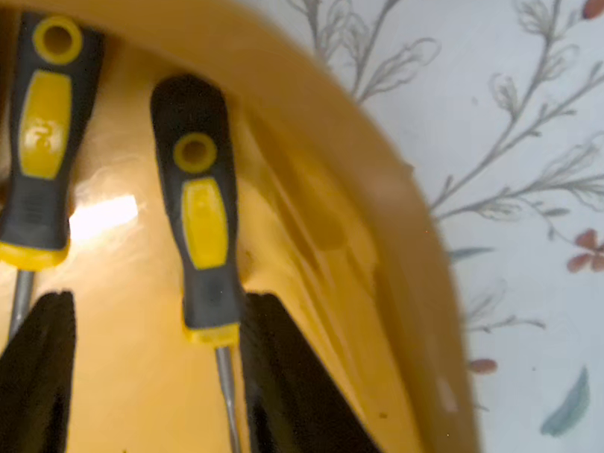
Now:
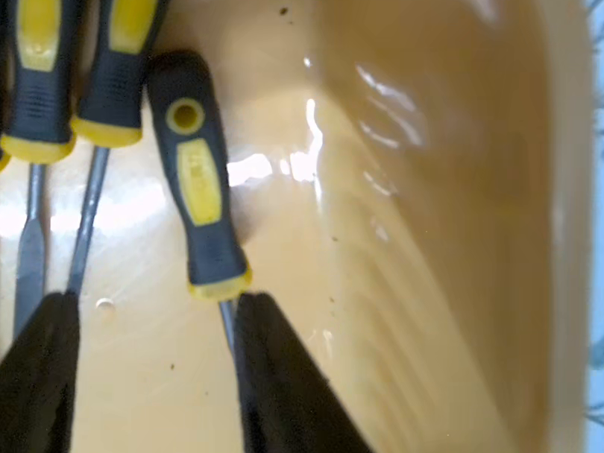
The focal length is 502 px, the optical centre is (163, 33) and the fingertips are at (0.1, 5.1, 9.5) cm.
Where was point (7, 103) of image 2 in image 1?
out of view
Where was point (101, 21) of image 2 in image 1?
[13, 146]
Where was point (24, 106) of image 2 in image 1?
out of view
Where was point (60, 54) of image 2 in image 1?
out of view
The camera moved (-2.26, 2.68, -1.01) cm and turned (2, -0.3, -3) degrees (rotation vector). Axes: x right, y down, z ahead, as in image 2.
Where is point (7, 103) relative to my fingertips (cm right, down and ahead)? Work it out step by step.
In image 1: out of view, so can't triangulate
Depth by eye ≈ 11.8 cm
Right of the camera ≈ -3.6 cm
Down from the camera ≈ 1.5 cm
Offset = (right, down, depth) - fingertips = (-3.6, 1.5, 11.8) - (0.1, 5.1, 9.5) = (-3.7, -3.6, 2.3) cm
Would closing now pinch that exact spot? no
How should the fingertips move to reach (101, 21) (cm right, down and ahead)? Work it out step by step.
In image 1: (13, 146)
Lens distortion: small
Without the rotation = (13, 146) rotated by (-2, 0.3, 3) degrees = (8, 156)
Shift in y = 156 - 21 = 135 px
Pixels from centre = 156 - 33 = 123 px
Depth = (focal length × move down - pixels from centre × move ahead) / shift = (502 × 2.68 - 123 × (-1.01)) / 135 = (1345.36 - (-124.23)) / 135 = 1469.59 / 135 = 10.9 cm
Right of the camera = (x - centre x) × depth / focal length = (101 - 163) × 10.9 / 502 = -1.3 cm
Down from the camera = (y - centre y) × depth / focal length = (21 - 33) × 10.9 / 502 = -0.3 cm
Offset = (right, down, depth) - fingertips = (-1.3, -0.3, 10.9) - (0.1, 5.1, 9.5) = (-1.4, -5.4, 1.4) cm
Would closing now pinch that exact spot? no
